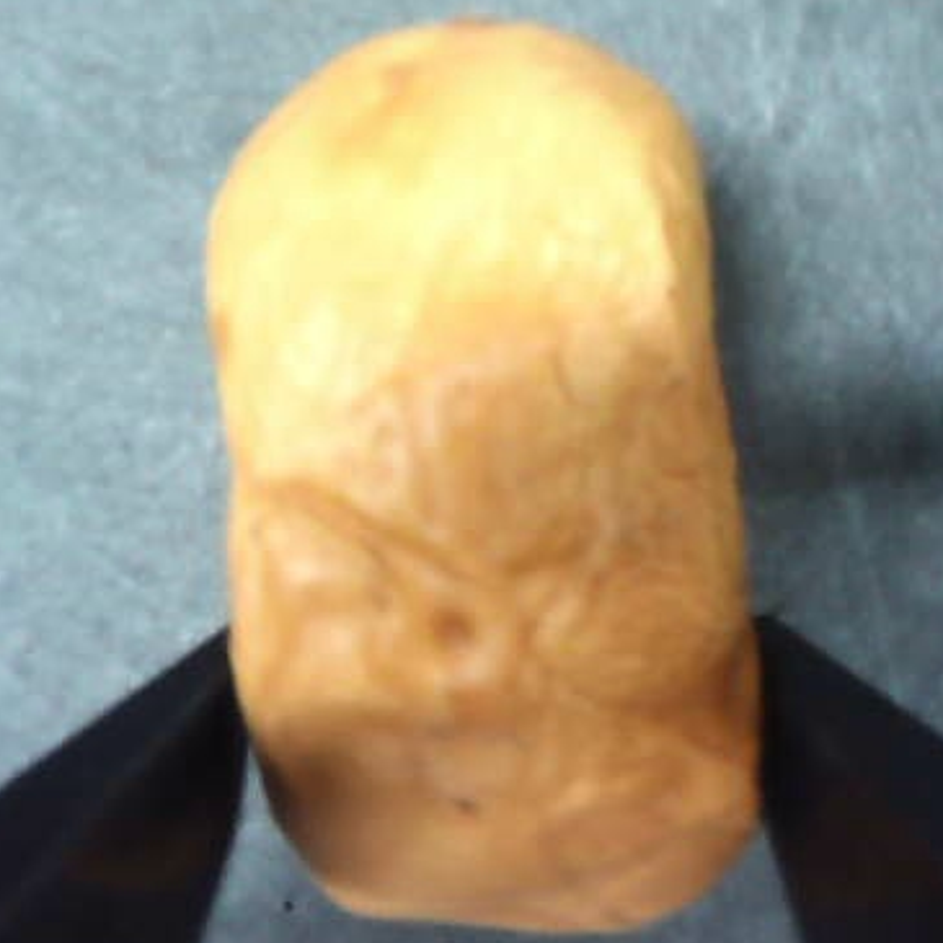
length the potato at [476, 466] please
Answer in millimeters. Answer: 81
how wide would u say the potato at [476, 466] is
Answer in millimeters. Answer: 44
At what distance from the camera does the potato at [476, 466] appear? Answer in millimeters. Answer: 93
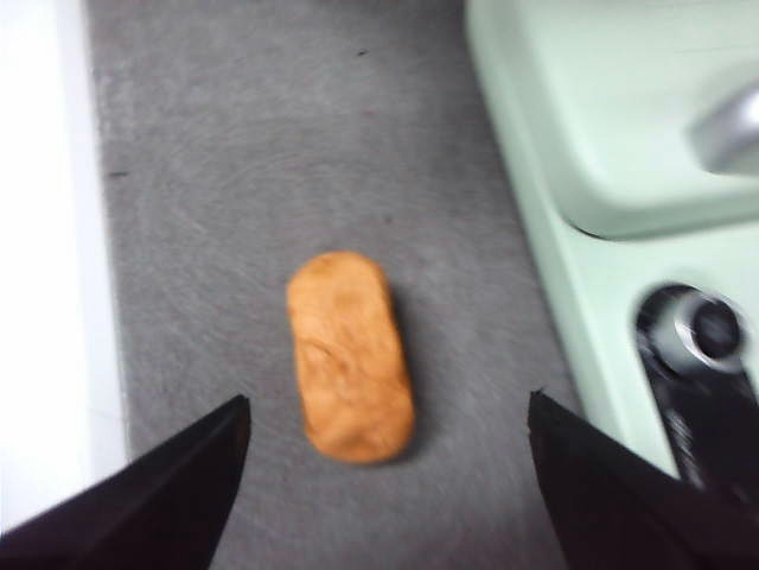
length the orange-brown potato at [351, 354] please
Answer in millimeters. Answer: 95
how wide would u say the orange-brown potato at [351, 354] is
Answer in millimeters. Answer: 47
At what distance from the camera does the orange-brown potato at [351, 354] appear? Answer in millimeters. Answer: 226
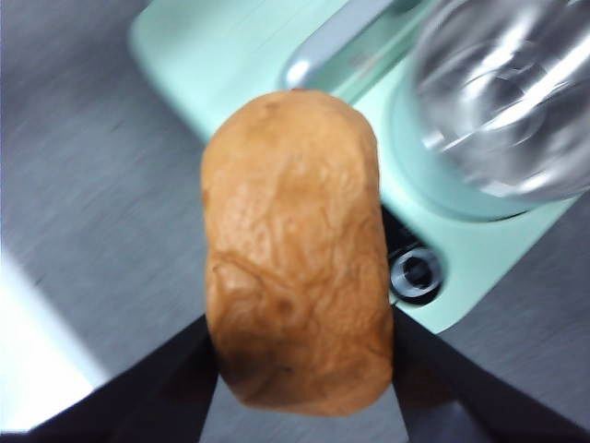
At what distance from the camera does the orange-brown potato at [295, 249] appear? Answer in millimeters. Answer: 95
